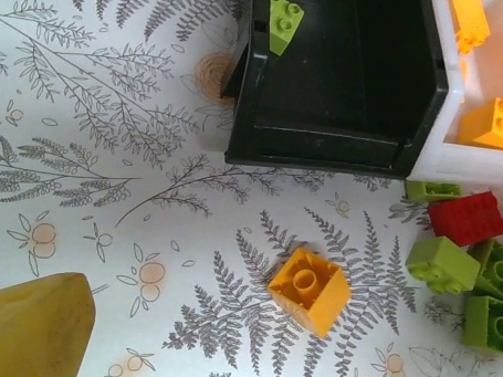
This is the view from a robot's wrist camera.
1. Should a person facing the camera turn left to look at the lime green brick at 438,261?
A: no B: yes
B: yes
2. Would shoving the red lego at 469,220 rightward bring it closer to the middle of the picture?
A: yes B: no
B: no
3. Dragging the black bin at 349,101 to the left in the image: away from the centre or toward the centre?
A: toward the centre B: away from the centre
A: toward the centre
